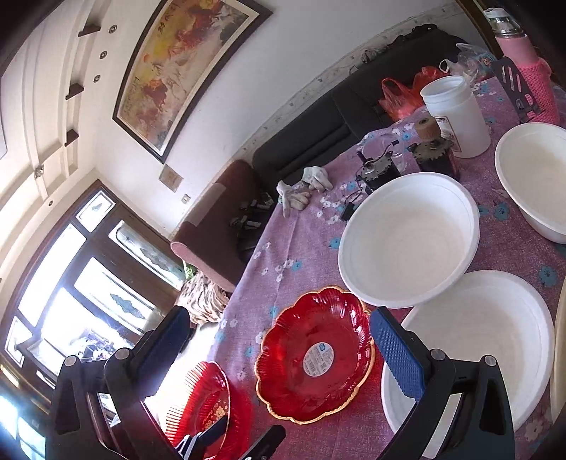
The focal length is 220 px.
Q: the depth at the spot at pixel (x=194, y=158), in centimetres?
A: Seen from the camera, the spot at pixel (x=194, y=158) lies at a depth of 198.0 centimetres.
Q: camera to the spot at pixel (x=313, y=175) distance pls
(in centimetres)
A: The camera sees the spot at pixel (x=313, y=175) at a depth of 51.6 centimetres.
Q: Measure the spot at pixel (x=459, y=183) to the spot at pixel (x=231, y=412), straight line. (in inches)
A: The real-world distance between the spot at pixel (x=459, y=183) and the spot at pixel (x=231, y=412) is approximately 13.8 inches.
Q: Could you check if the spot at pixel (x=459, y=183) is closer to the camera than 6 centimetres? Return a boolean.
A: False
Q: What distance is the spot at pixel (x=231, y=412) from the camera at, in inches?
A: Looking through the camera, the spot at pixel (x=231, y=412) is about 8.0 inches away.
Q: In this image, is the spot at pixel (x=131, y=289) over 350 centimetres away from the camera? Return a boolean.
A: False
